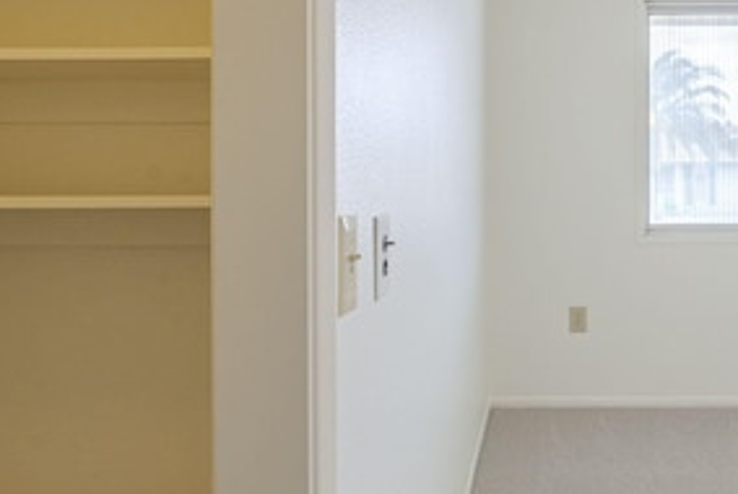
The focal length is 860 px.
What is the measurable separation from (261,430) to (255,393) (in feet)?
0.13

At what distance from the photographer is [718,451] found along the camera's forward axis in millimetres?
3294

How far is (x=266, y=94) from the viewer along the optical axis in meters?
0.95

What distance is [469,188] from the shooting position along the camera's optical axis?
299 centimetres

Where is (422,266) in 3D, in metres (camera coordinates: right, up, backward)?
(0.12, -0.04, -1.82)

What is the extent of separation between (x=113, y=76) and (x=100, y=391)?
0.67 metres

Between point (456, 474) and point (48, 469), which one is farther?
point (456, 474)

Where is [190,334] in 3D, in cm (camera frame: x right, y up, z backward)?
(-36, -18, -195)

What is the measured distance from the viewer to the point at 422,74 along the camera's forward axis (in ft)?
6.06

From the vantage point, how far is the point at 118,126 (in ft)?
6.34

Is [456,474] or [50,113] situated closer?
[50,113]

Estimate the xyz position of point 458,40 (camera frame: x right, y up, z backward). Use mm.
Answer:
(285, 650, -2650)

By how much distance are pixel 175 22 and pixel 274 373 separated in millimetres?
1140

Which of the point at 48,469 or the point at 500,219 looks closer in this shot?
the point at 48,469

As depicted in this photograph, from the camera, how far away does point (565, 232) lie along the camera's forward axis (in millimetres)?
4086

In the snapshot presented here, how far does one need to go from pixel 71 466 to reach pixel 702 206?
310 cm

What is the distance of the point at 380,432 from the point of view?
4.53 feet

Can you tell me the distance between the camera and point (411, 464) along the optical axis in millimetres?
1708

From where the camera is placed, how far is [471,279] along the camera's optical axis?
309 cm

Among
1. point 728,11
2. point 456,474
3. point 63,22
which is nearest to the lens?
point 63,22

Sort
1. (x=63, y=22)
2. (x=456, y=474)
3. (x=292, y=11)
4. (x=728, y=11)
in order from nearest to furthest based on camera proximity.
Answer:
(x=292, y=11) < (x=63, y=22) < (x=456, y=474) < (x=728, y=11)

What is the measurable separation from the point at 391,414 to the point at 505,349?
2.77m

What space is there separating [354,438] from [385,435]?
24 centimetres
